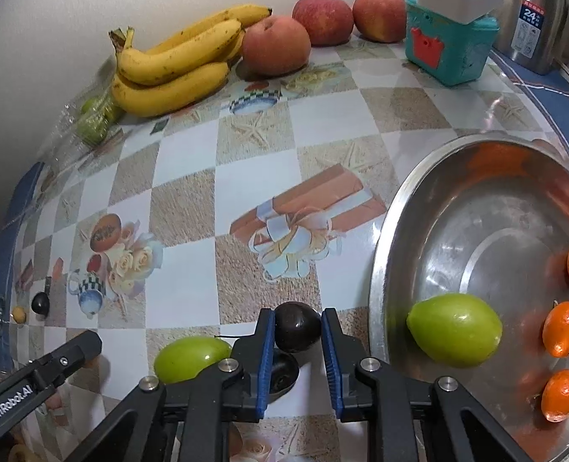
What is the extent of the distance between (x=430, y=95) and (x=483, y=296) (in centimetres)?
18.2

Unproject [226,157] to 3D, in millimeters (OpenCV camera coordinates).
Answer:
(-47, -61, 204)

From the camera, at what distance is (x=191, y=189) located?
0.657 ft

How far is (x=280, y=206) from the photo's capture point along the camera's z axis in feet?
0.579

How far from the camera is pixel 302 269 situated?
157mm

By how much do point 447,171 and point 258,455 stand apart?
0.213m

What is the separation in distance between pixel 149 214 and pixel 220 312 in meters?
0.111

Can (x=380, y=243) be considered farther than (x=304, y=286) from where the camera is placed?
No

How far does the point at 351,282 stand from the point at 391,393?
9.0 cm

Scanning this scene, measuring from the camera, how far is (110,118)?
281mm

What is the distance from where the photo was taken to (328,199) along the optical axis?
171mm

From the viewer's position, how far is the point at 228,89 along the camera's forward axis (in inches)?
9.97

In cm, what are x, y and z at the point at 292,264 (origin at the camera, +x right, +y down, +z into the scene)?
(0.5, 2.1, 15.9)

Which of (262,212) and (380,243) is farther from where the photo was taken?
(262,212)

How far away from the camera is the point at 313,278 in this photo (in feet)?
0.504

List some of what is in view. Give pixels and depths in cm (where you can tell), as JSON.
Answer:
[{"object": "steel bowl", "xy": [384, 263], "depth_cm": 11.7}, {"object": "green fruit", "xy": [454, 329], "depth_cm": 9.6}, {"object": "steel kettle", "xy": [537, 14]}, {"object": "dark purple fruit", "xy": [297, 326], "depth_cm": 11.9}, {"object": "white plug", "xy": [459, 0]}]

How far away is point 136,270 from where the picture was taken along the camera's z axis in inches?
7.34
